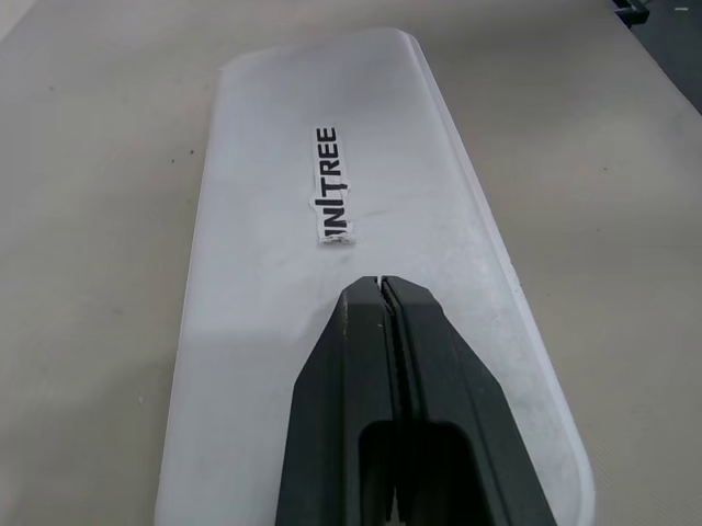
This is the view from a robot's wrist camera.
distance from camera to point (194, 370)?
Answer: Close to 10.1 centimeters.
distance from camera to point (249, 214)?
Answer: Close to 12.0 centimeters.
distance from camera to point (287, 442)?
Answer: Close to 5.8 centimeters.
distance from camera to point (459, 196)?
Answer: Close to 11.9 centimeters.
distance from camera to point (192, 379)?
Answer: Close to 10.0 centimeters.
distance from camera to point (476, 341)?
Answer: Close to 9.1 centimeters.
